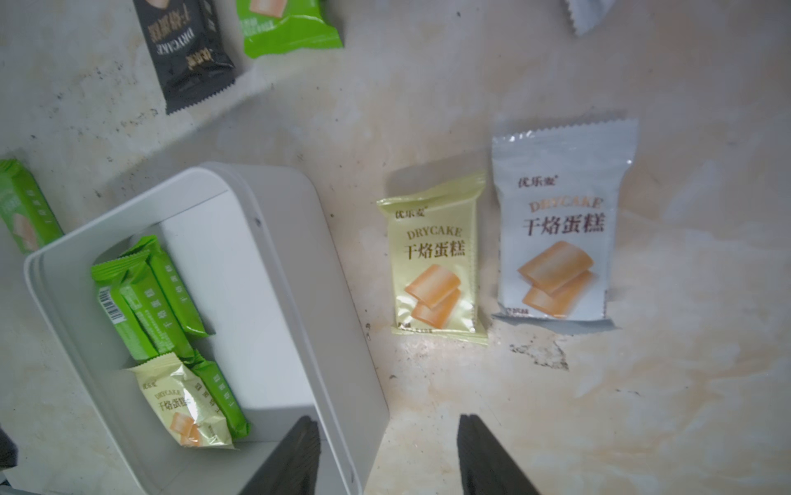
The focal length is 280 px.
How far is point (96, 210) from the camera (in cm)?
22.9
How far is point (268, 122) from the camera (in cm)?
16.3
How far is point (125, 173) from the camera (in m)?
0.208
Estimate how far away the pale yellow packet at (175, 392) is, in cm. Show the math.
True size ≈ 7.4 cm
Opposite edges: (153, 358), (210, 446)
Apparent size = √((210 - 153)² + (446 - 358)²) = 105 px
Distance = focal length × true size / apparent size = 280 × 7.4 / 105 = 19.7 cm
